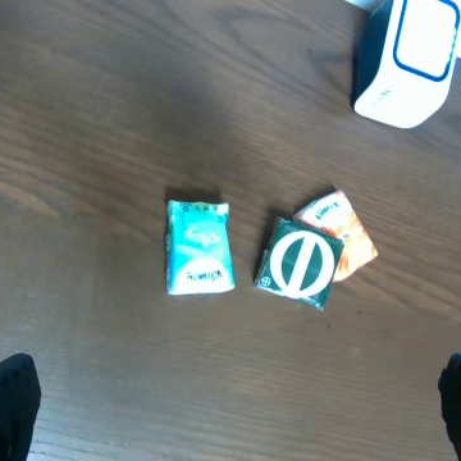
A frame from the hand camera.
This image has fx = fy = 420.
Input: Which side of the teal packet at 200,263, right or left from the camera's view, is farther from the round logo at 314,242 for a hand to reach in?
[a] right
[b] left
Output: b
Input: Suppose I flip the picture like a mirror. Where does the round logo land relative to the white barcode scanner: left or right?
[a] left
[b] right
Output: b
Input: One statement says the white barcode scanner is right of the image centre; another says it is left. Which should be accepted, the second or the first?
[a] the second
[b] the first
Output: b
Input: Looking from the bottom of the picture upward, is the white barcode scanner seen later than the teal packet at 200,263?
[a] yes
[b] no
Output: a
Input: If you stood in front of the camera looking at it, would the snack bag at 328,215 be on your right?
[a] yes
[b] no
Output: b
